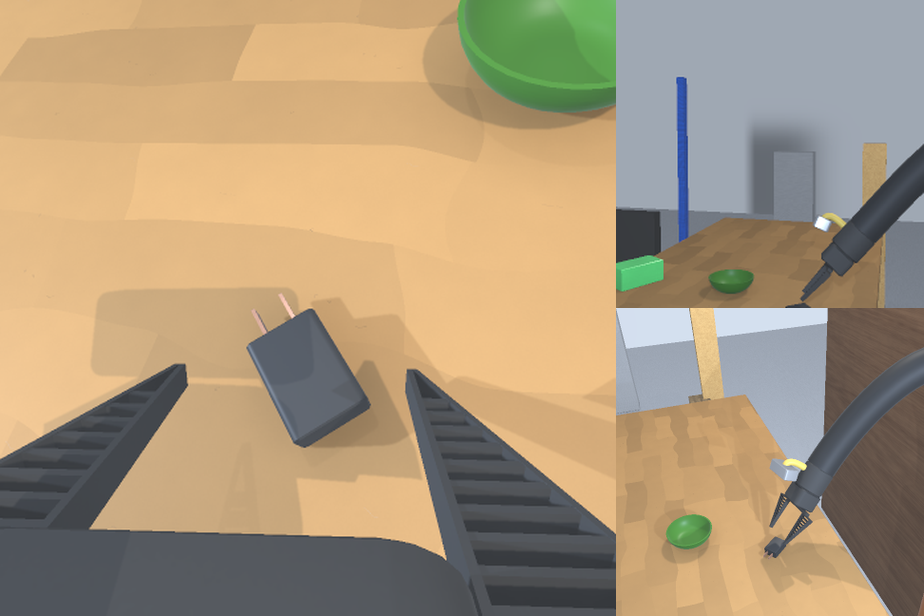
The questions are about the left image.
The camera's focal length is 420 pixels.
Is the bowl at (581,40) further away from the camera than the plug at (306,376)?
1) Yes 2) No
1
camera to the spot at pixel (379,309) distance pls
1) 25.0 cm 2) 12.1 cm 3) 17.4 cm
3
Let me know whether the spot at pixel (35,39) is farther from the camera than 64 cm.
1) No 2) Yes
1
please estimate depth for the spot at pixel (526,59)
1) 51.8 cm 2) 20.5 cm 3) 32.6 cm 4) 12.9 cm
2
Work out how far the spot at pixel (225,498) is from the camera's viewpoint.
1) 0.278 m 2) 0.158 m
2
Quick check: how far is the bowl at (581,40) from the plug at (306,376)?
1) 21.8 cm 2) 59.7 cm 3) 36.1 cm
1
